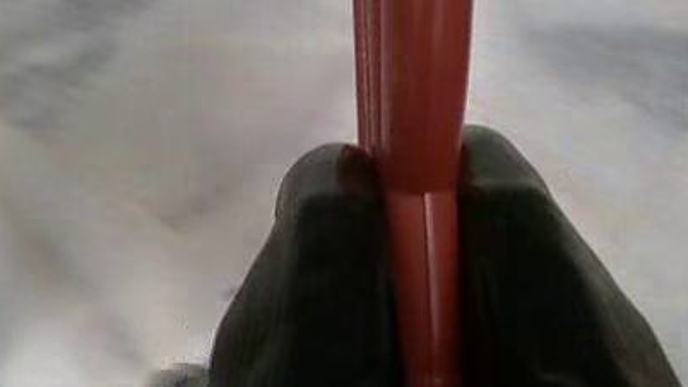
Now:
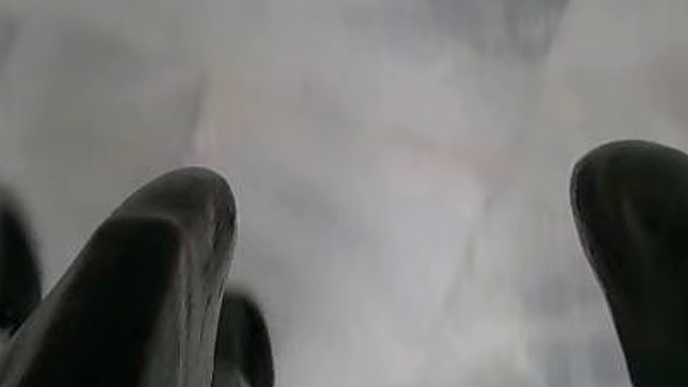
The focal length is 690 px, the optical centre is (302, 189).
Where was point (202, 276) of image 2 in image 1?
on the gripper
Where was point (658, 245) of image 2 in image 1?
on the gripper
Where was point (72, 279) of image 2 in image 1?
on the gripper
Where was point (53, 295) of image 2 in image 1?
on the gripper
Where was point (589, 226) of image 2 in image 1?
on the gripper
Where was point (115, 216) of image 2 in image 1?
on the gripper
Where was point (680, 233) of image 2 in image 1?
on the gripper
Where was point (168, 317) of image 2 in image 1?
on the gripper
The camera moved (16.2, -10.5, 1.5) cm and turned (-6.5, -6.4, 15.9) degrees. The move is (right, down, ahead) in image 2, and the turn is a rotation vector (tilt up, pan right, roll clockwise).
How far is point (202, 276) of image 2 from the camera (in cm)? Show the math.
In image 1: it moves with the camera, so can't triangulate
Depth by eye ≈ 7.7 cm
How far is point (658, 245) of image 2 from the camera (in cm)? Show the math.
In image 1: it moves with the camera, so can't triangulate
Depth by eye ≈ 7.7 cm
